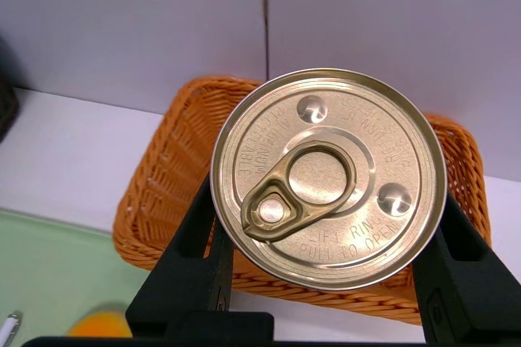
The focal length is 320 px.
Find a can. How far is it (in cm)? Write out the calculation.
Position in the image: (328, 171)
Edges: (215, 145), (442, 212)
Apparent size = sqrt((442 - 215)^2 + (212 - 145)^2) = 237 px
Actual size: about 7.3 cm
Depth = focal length * actual size / apparent size = 320 * 7.3 / 237 = 9.9 cm
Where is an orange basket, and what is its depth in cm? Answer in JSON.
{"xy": [174, 165], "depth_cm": 29.5}
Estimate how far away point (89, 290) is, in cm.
29.4
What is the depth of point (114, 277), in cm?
30.1
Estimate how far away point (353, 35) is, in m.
0.262
